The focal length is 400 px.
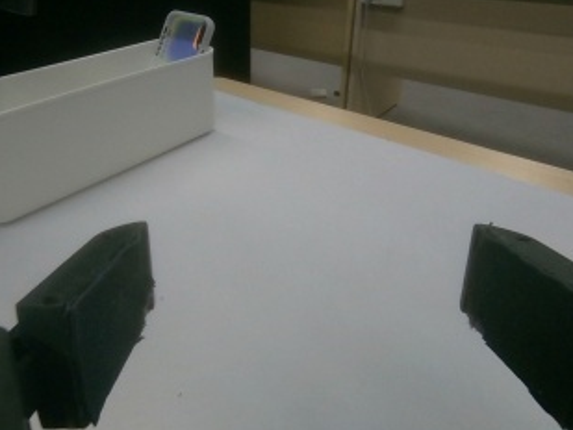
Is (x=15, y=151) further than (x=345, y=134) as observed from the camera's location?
No

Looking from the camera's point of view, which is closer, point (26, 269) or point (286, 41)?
point (26, 269)

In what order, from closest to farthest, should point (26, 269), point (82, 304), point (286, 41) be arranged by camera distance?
1. point (82, 304)
2. point (26, 269)
3. point (286, 41)

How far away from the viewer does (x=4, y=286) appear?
28.1 centimetres

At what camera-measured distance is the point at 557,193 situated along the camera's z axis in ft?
1.235

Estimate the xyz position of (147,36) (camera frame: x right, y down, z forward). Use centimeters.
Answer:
(-34.0, -43.7, 96.9)

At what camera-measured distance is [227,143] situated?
0.454 metres

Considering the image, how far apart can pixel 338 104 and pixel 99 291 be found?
2.246m

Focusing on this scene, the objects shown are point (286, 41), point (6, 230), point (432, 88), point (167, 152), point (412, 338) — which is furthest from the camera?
point (432, 88)

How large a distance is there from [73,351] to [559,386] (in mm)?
85

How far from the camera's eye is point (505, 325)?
0.088 meters

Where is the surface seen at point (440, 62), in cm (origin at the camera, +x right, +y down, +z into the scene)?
(58.1, -58.0, 154.7)

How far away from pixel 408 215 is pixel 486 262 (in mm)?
263

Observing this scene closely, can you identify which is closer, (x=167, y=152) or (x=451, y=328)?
(x=451, y=328)

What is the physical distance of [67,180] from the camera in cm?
35.7

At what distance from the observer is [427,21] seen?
1492mm

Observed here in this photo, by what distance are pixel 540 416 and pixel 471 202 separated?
19.3 centimetres

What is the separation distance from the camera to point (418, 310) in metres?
0.268

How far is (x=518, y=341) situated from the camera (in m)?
0.084

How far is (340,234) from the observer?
12.96 inches

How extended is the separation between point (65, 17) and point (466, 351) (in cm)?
92.0

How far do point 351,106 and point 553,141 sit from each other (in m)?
0.938

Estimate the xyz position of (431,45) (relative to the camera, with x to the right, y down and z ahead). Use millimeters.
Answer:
(542, -639, 1535)
